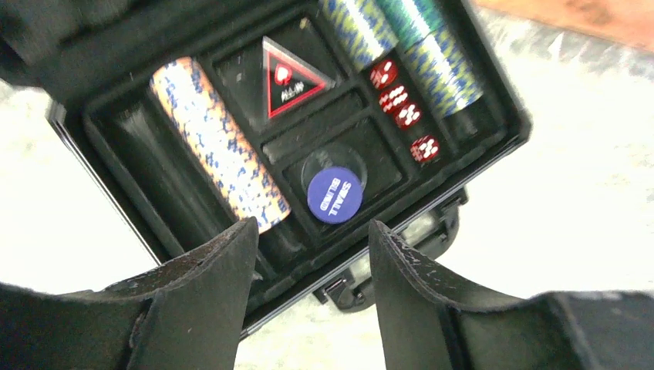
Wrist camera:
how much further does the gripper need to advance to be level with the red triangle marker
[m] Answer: 0.167 metres
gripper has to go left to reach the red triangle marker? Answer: Yes
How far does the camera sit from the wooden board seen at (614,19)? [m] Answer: 0.348 metres
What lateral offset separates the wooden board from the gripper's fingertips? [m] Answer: Right 0.308 metres
